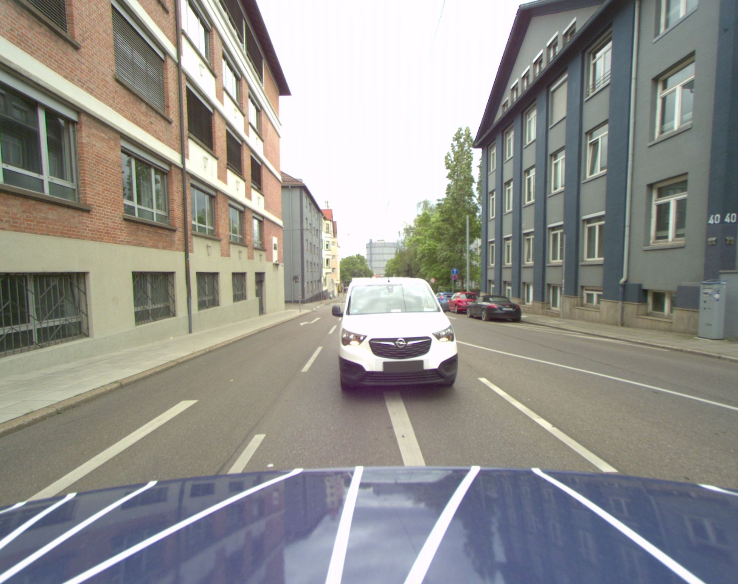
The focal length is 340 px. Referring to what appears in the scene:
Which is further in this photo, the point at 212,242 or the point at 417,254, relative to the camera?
the point at 417,254

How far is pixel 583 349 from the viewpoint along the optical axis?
987 cm

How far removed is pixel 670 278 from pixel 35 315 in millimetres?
17730

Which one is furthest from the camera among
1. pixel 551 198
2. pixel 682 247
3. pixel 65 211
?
pixel 551 198

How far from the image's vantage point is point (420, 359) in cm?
465

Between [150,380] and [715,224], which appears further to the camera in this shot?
[715,224]

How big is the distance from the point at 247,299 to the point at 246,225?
4.23 metres

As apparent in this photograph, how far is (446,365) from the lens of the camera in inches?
186

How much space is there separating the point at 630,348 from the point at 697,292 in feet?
10.2

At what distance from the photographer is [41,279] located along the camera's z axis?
6.80m

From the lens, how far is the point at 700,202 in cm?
1093

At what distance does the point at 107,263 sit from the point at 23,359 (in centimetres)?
294

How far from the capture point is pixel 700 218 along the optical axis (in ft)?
35.8

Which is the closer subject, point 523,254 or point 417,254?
point 523,254

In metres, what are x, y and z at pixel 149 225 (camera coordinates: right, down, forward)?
(-6.71, -2.01, 10.30)

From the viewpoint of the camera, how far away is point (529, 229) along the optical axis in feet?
71.4

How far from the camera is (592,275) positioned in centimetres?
1596

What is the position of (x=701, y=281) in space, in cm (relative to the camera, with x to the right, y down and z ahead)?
(1022, -33, 1093)

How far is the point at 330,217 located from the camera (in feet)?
251

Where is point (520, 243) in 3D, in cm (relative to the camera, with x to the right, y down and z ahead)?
(977, -313, 2267)

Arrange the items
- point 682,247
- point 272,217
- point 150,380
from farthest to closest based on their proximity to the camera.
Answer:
1. point 272,217
2. point 682,247
3. point 150,380

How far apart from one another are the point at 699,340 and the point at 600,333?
2983mm

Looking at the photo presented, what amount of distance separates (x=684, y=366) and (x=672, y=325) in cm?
486
